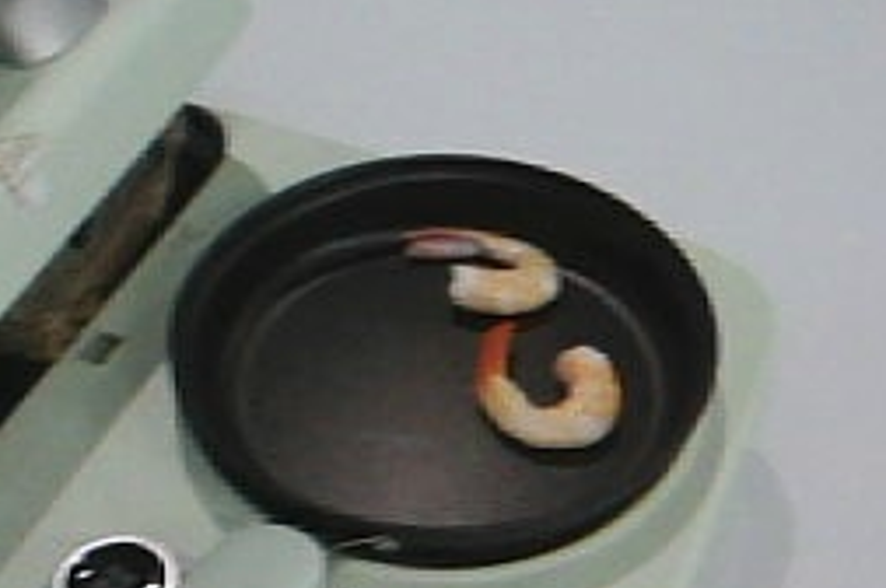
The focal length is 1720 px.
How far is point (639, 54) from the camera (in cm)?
76.2
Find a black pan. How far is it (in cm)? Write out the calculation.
Pixel: (320, 348)
Edges: (173, 362), (716, 362)
Span in pixels = 716 - 173 = 543 px
True span: about 16.1 cm
Depth = focal length * true span / span in pixels = 1720 * 16.1 / 543 = 51.0 cm
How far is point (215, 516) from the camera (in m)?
0.491
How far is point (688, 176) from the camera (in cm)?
70.5
